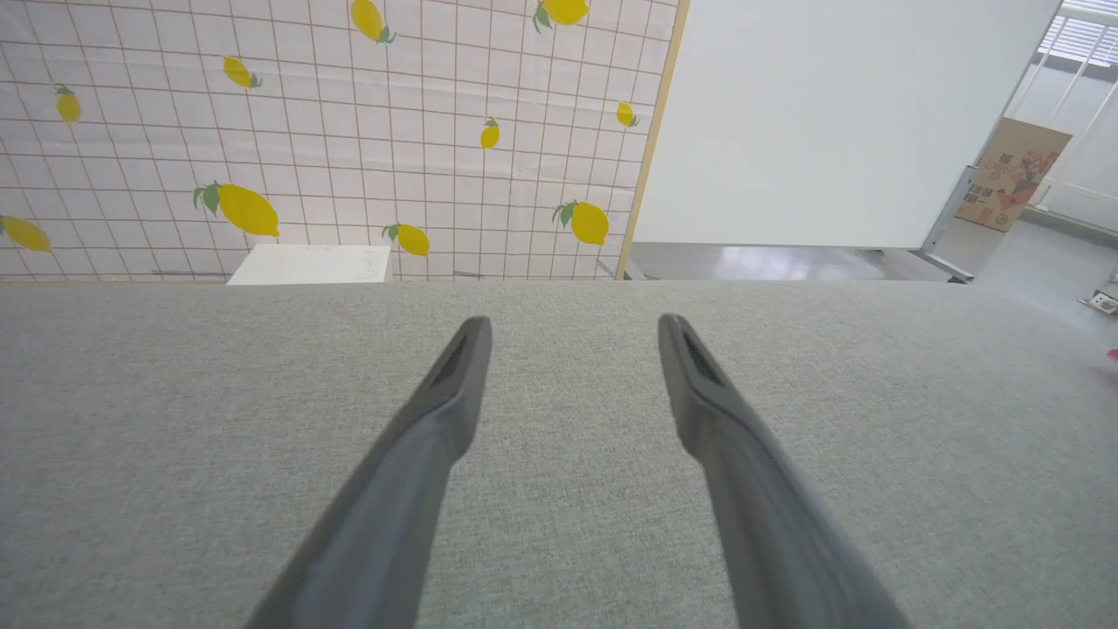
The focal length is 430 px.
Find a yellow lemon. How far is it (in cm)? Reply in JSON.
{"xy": [413, 238], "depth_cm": 79.3}
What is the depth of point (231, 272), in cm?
74.7
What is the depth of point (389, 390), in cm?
20.8
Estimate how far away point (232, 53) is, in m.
0.577
